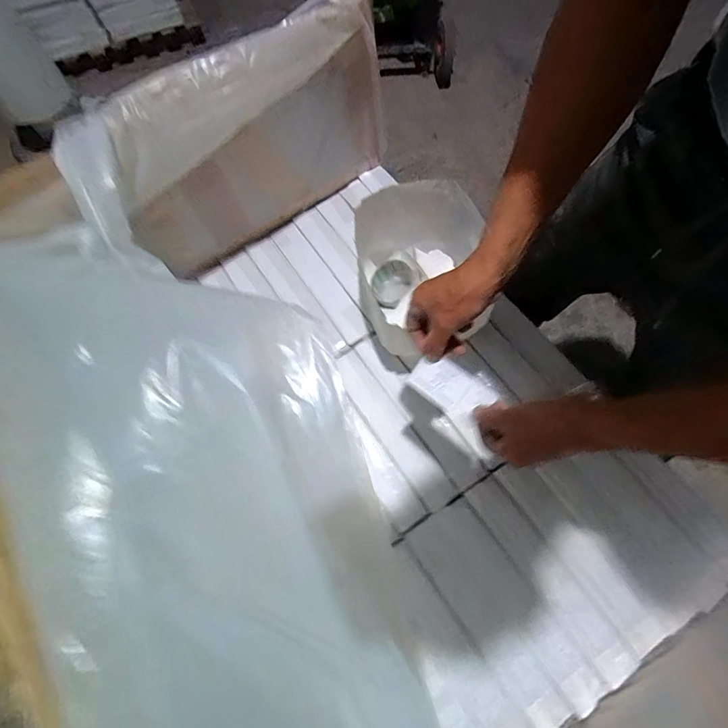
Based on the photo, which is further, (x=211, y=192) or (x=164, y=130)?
(x=211, y=192)

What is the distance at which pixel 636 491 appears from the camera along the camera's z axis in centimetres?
62.2

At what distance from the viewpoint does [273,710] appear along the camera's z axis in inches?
14.98

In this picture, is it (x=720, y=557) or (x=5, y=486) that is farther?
(x=720, y=557)

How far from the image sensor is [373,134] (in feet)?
2.63

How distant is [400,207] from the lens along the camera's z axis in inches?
26.28

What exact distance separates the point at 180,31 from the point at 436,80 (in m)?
1.25

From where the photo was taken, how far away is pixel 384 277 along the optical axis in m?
0.73

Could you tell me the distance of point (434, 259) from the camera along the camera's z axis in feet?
2.47

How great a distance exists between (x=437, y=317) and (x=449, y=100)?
1.65 meters

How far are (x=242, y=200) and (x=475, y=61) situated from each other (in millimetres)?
1553

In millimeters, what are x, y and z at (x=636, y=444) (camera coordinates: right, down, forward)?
(220, 65, 313)

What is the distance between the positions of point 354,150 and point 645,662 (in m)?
0.99

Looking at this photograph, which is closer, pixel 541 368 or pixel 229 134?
pixel 229 134

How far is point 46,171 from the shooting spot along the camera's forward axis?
509 millimetres

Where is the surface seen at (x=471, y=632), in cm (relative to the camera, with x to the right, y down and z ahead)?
(15.7, 39.2, 56.6)

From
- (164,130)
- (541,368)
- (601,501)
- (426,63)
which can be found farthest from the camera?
(426,63)

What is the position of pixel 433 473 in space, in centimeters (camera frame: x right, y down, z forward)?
(11.7, 18.3, 64.6)

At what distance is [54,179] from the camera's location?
1.689ft

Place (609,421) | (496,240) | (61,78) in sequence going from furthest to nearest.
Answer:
1. (61,78)
2. (496,240)
3. (609,421)

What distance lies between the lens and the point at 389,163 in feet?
5.17

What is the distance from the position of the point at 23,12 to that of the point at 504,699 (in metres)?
2.71

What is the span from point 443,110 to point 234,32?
1.29 m
